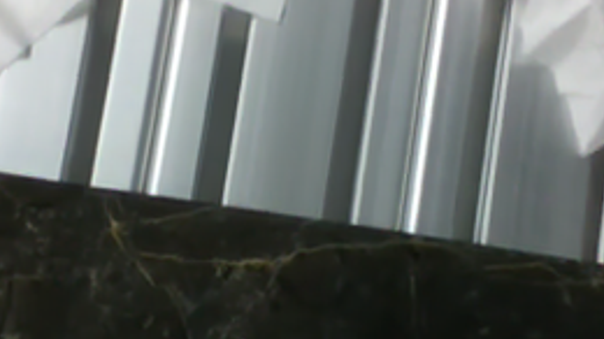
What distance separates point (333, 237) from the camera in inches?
12.48

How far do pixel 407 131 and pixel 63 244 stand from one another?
4.34 inches

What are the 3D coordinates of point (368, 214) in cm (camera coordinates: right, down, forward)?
(2.0, 1.4, 32.0)

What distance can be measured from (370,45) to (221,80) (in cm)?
4.8

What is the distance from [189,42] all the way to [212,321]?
0.280 feet

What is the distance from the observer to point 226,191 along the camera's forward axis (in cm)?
31.6

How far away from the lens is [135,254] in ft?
1.010

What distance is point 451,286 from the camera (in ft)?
1.046

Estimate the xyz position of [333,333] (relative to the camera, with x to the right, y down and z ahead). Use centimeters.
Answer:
(0.9, 4.9, 31.1)

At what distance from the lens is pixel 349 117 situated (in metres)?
0.325

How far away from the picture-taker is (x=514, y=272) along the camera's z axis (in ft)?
1.056

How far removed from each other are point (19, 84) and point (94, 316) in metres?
0.073

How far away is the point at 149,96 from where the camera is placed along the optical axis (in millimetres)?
318

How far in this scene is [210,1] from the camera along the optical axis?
32.5cm

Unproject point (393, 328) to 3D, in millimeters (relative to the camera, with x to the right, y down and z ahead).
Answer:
(27, 48, 314)

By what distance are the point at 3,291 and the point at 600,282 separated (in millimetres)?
179

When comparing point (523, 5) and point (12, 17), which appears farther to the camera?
point (523, 5)

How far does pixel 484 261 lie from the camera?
1.054ft

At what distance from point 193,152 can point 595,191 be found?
12.5 centimetres
